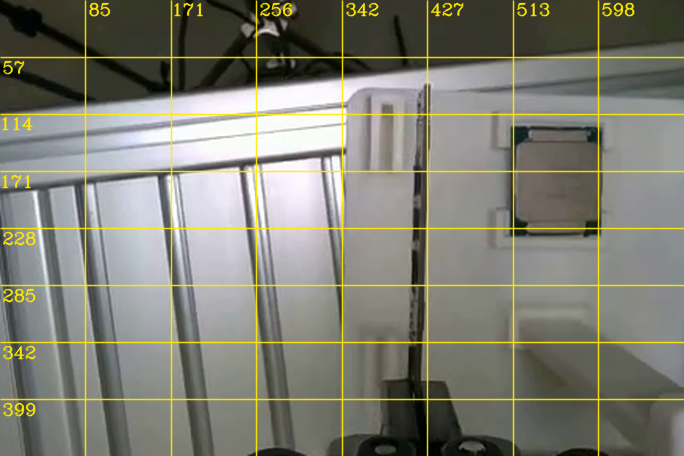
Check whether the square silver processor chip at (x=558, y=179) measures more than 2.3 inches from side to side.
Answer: No.
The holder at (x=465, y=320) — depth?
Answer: 11.7 inches.
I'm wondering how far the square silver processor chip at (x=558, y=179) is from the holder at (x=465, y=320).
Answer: 3.2 inches.
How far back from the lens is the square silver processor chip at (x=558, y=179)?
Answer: 11.3 inches.
